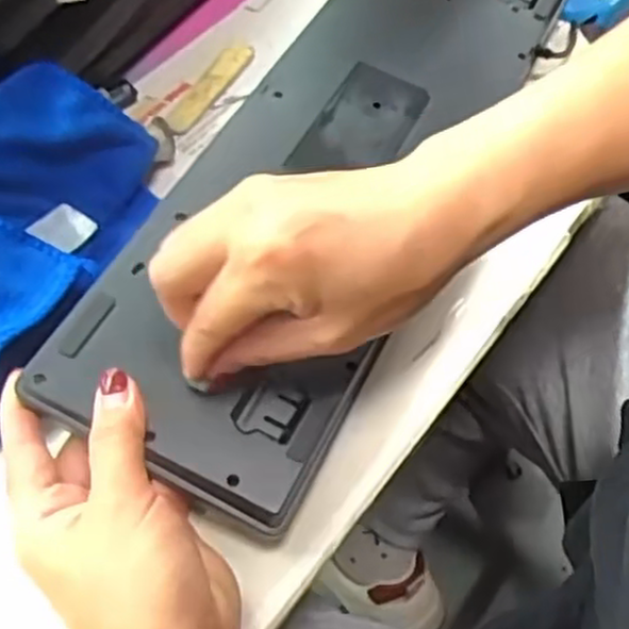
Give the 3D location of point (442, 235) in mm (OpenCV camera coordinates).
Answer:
(50, -31, 309)

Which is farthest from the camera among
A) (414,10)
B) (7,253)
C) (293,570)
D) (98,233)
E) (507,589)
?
(507,589)

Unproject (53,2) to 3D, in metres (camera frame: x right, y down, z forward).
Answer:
(-0.152, -0.182, 0.467)

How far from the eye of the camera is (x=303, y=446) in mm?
356

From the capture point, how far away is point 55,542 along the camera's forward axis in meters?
0.314

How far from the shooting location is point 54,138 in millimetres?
444

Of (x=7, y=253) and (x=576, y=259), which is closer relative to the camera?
(x=7, y=253)

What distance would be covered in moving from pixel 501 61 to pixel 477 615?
0.734 m

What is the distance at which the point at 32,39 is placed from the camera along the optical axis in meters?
0.468

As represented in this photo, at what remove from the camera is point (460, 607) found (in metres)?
1.002

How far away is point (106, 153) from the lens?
1.514 ft

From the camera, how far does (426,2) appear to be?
523 mm

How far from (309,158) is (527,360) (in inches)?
7.96

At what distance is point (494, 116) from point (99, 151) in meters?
0.236

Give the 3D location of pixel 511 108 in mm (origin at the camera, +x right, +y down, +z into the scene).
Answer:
(81, -85, 328)

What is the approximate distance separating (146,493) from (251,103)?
0.241m

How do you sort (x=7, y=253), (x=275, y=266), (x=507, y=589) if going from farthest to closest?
(x=507, y=589)
(x=7, y=253)
(x=275, y=266)

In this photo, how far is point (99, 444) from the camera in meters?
0.330

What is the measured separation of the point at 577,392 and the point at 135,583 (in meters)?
0.321

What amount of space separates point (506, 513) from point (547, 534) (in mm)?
59

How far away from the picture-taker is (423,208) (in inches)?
11.97

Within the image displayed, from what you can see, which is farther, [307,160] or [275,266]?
[307,160]

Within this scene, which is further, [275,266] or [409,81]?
[409,81]
